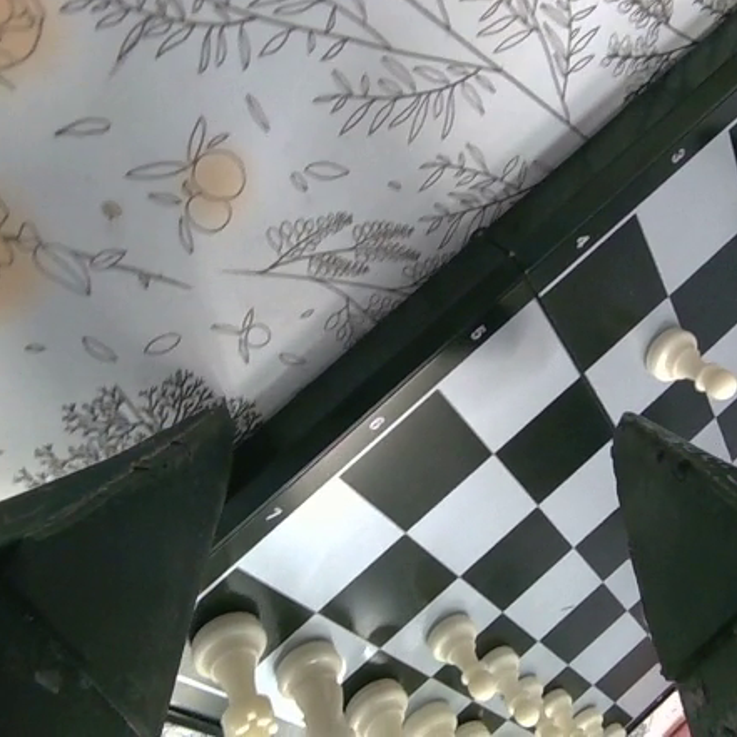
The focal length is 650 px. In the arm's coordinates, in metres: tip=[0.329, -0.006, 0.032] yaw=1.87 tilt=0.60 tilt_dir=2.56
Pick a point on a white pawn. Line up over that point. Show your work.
White pawn: at (450, 637)
Spot straight below the gripper: (406, 414)
Gap right in the picture ≈ 0.014 m
Gap up in the picture ≈ -0.086 m
Picture right, in the arm's axes = (cos(yaw), sin(yaw)) = (cos(1.87), sin(1.87)) = (-0.295, 0.956)
Picture up, in the arm's axes = (-sin(yaw), cos(yaw)) = (-0.956, -0.295)
Move = gap right × picture right + gap up × picture up = 0.014 × (-0.295, 0.956) + (-0.086) × (-0.956, -0.295) = (0.078, 0.039) m
Goal = tip + move = (0.329, -0.006) + (0.078, 0.039) = (0.407, 0.033) m
Length of the move = √(0.078² + 0.039²) = 0.087 m
Lined up before the move (within 0.02 m)? 0.087 ≥ 0.02, so no
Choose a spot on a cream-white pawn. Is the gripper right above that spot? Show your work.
Cream-white pawn: at (674, 356)
Spot straight below the gripper: (406, 414)
Gap right in the picture ≈ 0.082 m
Gap up in the picture ≈ -0.002 m
Picture right, in the arm's axes = (cos(yaw), sin(yaw)) = (cos(1.87), sin(1.87)) = (-0.295, 0.956)
Picture up, in the arm's axes = (-sin(yaw), cos(yaw)) = (-0.956, -0.295)
Move = gap right × picture right + gap up × picture up = 0.082 × (-0.295, 0.956) + (-0.002) × (-0.956, -0.295) = (-0.022, 0.079) m
Goal = tip + move = (0.329, -0.006) + (-0.022, 0.079) = (0.307, 0.073) m
Length of the move = √((-0.022)² + 0.079²) = 0.082 m
Lined up (within 0.02 m)? 0.082 ≥ 0.02, so no
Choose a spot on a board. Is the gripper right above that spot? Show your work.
Board: at (432, 485)
Spot straight below the gripper: (406, 414)
Gap right in the picture ≈ 0.008 m
Gap up in the picture ≈ -0.025 m
Picture right, in the arm's axes = (cos(yaw), sin(yaw)) = (cos(1.87), sin(1.87)) = (-0.295, 0.956)
Picture up, in the arm's axes = (-sin(yaw), cos(yaw)) = (-0.956, -0.295)
Move = gap right × picture right + gap up × picture up = 0.008 × (-0.295, 0.956) + (-0.025) × (-0.956, -0.295) = (0.022, 0.015) m
Goal = tip + move = (0.329, -0.006) + (0.022, 0.015) = (0.351, 0.009) m
Length of the move = √(0.022² + 0.015²) = 0.027 m
Lined up (within 0.02 m)? 0.027 ≥ 0.02, so no
